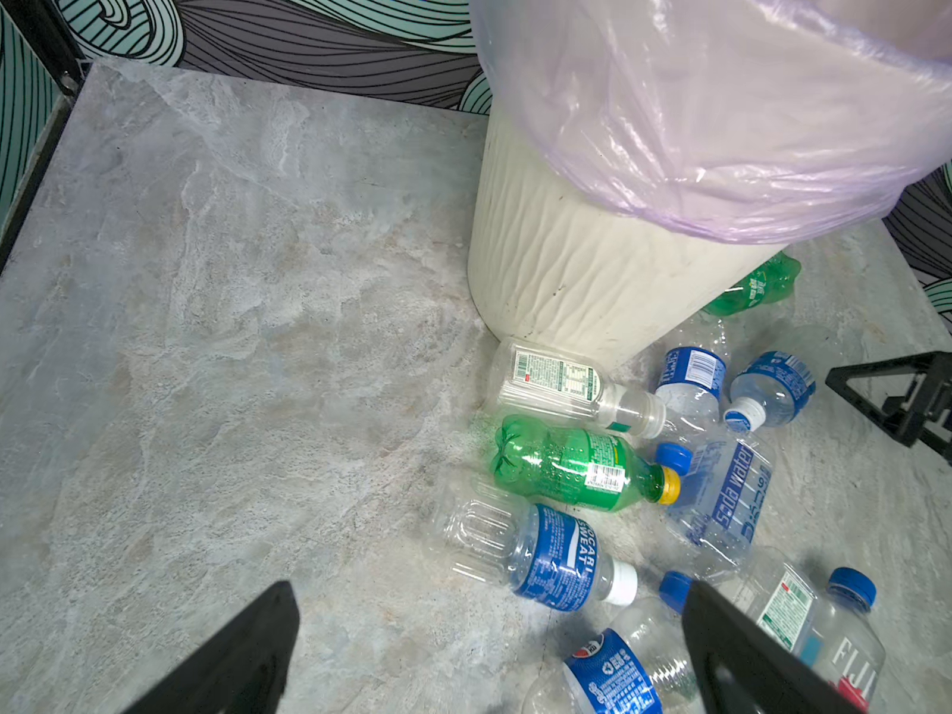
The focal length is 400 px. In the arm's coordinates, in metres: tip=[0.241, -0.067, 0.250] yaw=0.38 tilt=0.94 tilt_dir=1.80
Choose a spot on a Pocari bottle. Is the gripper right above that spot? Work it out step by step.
Pocari bottle: pixel (508, 541)
Spot straight below the gripper: (421, 585)
Offset right in the picture ≈ 0.054 m
Offset up in the picture ≈ 0.026 m
Picture right, in the arm's axes = (cos(yaw), sin(yaw)) = (cos(0.38), sin(0.38)) = (0.929, 0.371)
Picture up, in the arm's axes = (-sin(yaw), cos(yaw)) = (-0.371, 0.929)
Move = offset right * picture right + offset up * picture up = 0.054 * (0.929, 0.371) + 0.026 * (-0.371, 0.929) = (0.041, 0.044) m
Goal = tip + move = (0.241, -0.067) + (0.041, 0.044) = (0.282, -0.023) m
Distance to move = sqrt(0.041^2 + 0.044^2) = 0.060 m
Lined up (within 0.02 m)? 0.060 >= 0.02, so no
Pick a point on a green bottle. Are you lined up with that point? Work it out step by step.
Green bottle: pixel (576, 467)
Spot straight below the gripper: (421, 585)
Offset right in the picture ≈ 0.111 m
Offset up in the picture ≈ 0.077 m
Picture right, in the arm's axes = (cos(yaw), sin(yaw)) = (cos(0.38), sin(0.38)) = (0.929, 0.371)
Picture up, in the arm's axes = (-sin(yaw), cos(yaw)) = (-0.371, 0.929)
Move = offset right * picture right + offset up * picture up = 0.111 * (0.929, 0.371) + 0.077 * (-0.371, 0.929) = (0.075, 0.113) m
Goal = tip + move = (0.241, -0.067) + (0.075, 0.113) = (0.316, 0.046) m
Distance to move = sqrt(0.075^2 + 0.113^2) = 0.136 m
Lined up (within 0.02 m)? 0.136 >= 0.02, so no
